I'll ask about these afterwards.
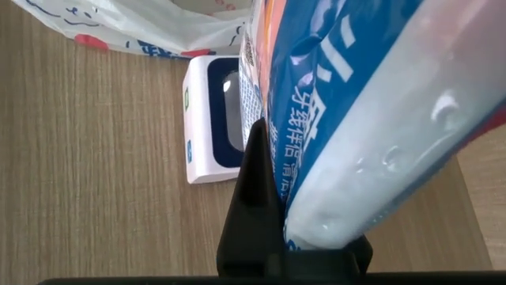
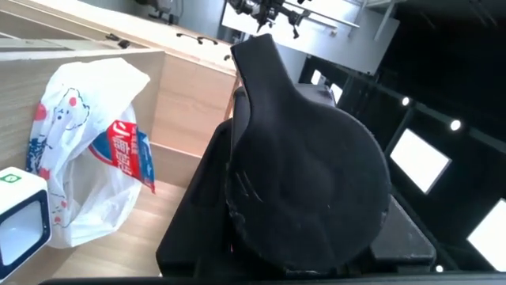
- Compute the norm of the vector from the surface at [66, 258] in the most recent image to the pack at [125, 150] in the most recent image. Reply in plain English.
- Estimated: 31.5 cm.
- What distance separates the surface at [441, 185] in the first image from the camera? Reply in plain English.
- Roughly 28.6 cm.
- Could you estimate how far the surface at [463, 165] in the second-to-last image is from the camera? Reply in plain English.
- It's about 28.1 cm away.
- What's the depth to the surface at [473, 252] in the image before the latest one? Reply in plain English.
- The surface at [473, 252] in the image before the latest one sits about 27.5 cm away.
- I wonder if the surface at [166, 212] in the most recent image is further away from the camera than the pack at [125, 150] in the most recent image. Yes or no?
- Yes.
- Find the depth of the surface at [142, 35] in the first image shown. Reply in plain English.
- It's roughly 21.5 cm from the lens.
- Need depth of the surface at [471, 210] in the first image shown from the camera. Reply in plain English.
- 27.6 cm from the camera.
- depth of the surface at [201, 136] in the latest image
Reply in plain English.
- The surface at [201, 136] in the latest image sits about 91.4 cm away.
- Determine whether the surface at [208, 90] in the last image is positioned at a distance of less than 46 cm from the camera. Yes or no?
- No.
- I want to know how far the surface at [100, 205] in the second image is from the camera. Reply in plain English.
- Looks like 53.3 cm.
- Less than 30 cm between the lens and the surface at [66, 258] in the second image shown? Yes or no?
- No.
